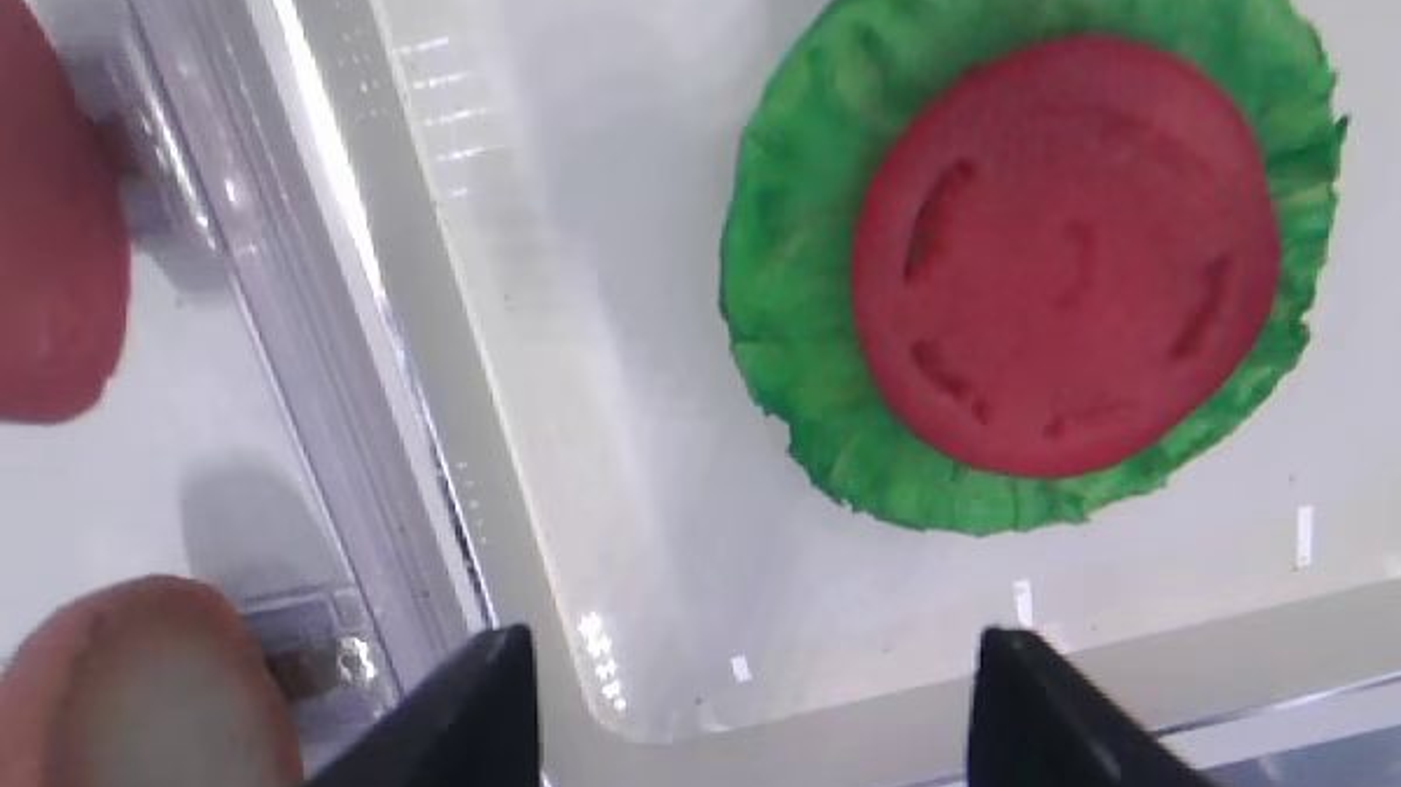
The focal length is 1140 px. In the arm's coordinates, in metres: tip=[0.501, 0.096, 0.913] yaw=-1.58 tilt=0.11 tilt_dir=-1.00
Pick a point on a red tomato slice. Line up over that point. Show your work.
Red tomato slice: pixel (64, 239)
Where the gripper would land: (691, 355)
Gap right in the image ≈ -0.106 m
Gap up in the image ≈ 0.032 m
Image right, in the arm's axes = (cos(yaw), sin(yaw)) = (cos(-1.58), sin(-1.58)) = (-0.009, -1.000)
Image up, in the arm's axes = (-sin(yaw), cos(yaw)) = (1.000, -0.009)
Move = gap right * image right + gap up * image up = -0.106 * (-0.009, -1.000) + 0.032 * (1.000, -0.009) = (0.033, 0.106) m
New position = tip + move = (0.501, 0.096) + (0.033, 0.106) = (0.534, 0.202) m
Length of the move = sqrt(0.033^2 + 0.106^2) = 0.111 m
Already lined up (within 0.02 m)? 0.111 >= 0.02, so no
